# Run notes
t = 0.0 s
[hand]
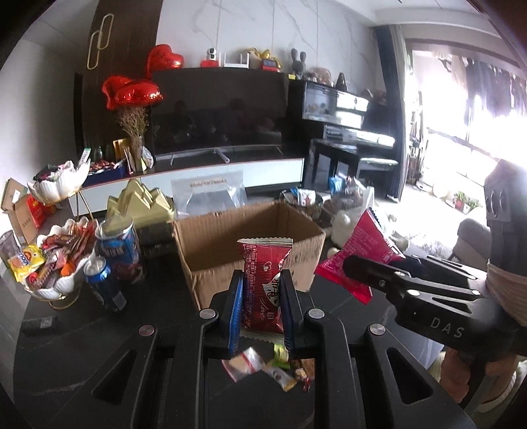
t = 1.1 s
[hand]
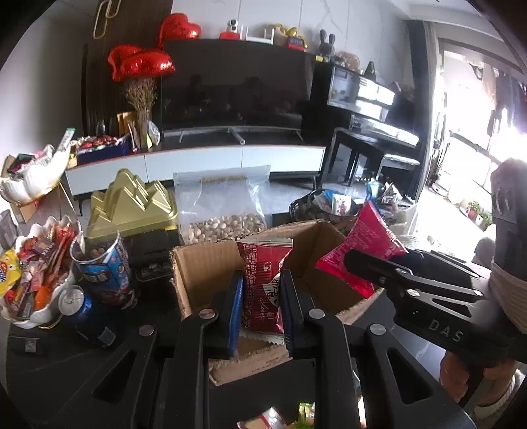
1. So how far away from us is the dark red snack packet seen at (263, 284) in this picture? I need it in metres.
Roughly 0.110 meters.
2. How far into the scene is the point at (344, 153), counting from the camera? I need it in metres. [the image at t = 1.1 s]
Close to 1.912 meters.
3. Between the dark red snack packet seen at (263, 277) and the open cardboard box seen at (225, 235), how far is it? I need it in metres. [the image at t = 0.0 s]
Roughly 0.313 meters in a straight line.
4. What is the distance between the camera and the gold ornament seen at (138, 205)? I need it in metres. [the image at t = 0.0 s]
Maybe 0.439 meters.
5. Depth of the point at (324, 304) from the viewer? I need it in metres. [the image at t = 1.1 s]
I'd say 0.335 meters.
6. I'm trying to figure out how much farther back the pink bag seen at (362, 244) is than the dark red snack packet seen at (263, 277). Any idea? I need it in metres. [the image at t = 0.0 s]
Estimated 0.037 meters.
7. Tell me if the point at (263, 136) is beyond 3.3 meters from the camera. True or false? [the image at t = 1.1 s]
false
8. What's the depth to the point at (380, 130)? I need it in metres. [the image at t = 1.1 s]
I'd say 1.355 meters.
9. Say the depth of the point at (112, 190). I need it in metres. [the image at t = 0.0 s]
Roughly 1.120 meters from the viewpoint.
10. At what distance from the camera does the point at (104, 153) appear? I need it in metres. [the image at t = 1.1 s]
0.934 meters.
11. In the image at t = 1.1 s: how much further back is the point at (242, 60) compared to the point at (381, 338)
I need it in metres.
Roughly 1.043 meters.
